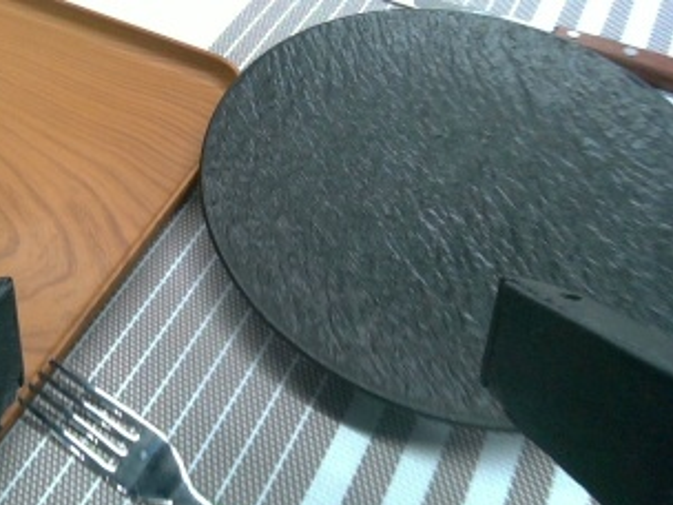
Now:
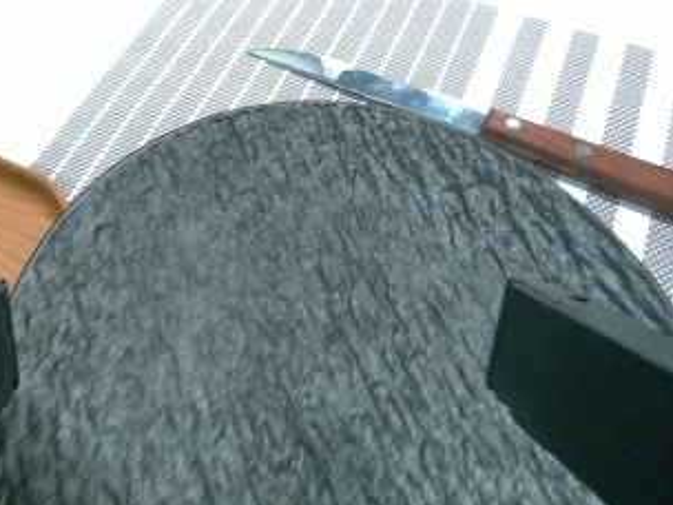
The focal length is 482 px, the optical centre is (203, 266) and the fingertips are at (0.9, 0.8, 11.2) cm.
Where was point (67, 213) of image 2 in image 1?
[237, 82]
